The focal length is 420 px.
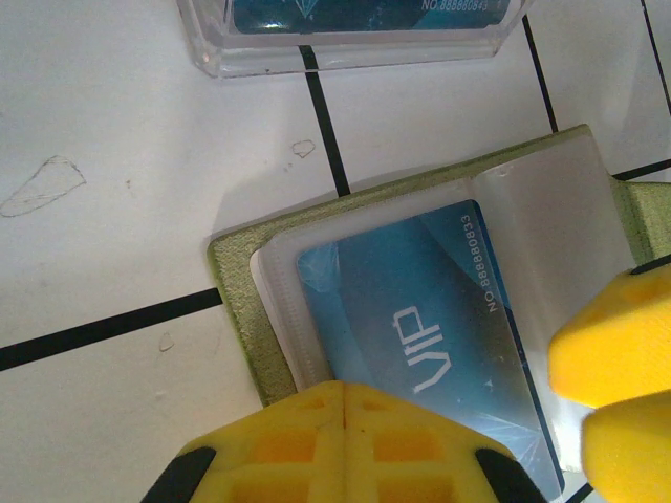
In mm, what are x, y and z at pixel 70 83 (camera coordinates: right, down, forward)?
(-53, -34, 83)

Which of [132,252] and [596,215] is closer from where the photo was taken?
[132,252]

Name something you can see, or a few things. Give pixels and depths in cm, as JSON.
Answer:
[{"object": "blue card", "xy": [419, 314], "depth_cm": 10.3}, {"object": "yellow-green card holder", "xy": [243, 274], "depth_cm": 9.4}]

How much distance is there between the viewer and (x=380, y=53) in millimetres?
119

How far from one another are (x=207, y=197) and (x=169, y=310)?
2.6 cm

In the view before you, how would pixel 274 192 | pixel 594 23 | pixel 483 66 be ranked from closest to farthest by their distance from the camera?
1. pixel 274 192
2. pixel 483 66
3. pixel 594 23

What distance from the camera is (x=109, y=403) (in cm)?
7.9

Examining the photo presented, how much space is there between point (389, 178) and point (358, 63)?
3.4 centimetres

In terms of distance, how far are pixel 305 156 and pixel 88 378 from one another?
0.224 ft

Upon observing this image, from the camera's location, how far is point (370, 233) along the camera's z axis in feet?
0.334

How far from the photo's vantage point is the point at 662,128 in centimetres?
19.8

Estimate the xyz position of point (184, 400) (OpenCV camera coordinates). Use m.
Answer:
(-0.031, 0.030, 0.086)

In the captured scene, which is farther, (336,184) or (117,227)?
(336,184)

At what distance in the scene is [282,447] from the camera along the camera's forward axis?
7.3 centimetres

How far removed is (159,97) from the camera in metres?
0.090

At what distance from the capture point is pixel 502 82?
14.6cm

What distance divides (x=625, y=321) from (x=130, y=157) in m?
0.115

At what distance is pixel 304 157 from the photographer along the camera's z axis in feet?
0.346
